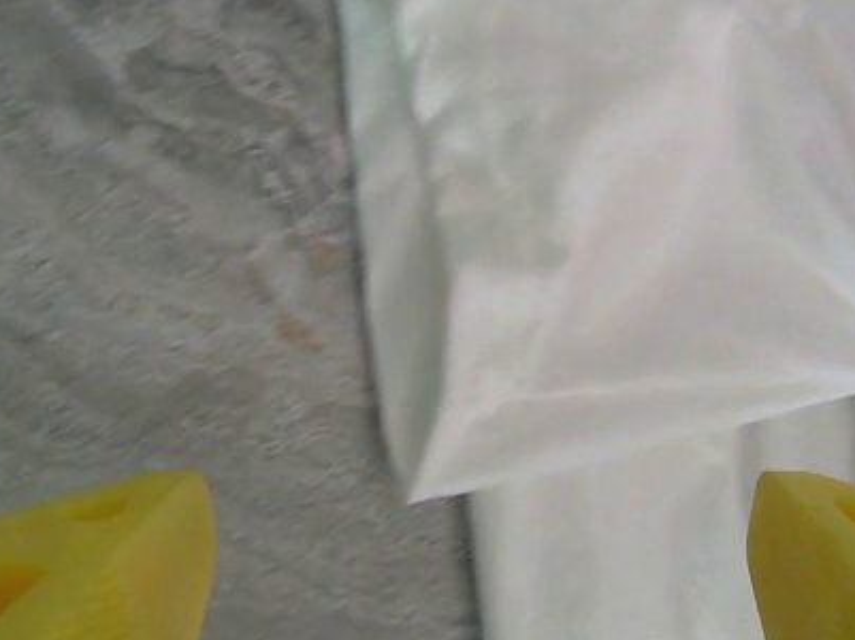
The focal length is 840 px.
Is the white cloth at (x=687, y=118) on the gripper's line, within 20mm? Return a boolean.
False
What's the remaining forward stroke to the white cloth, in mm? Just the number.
146
